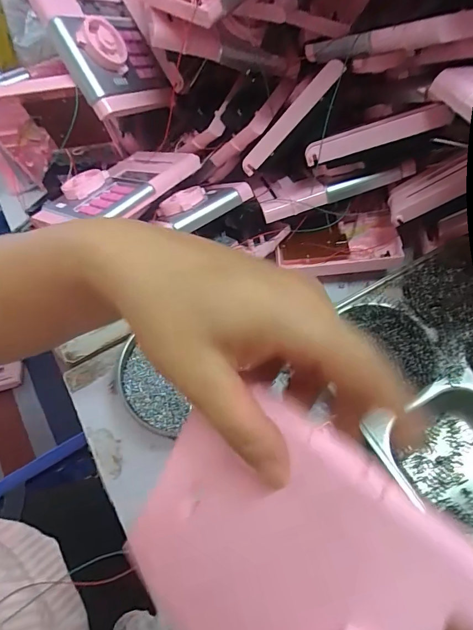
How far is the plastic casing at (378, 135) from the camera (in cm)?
35.8
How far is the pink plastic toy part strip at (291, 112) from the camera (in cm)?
38.1
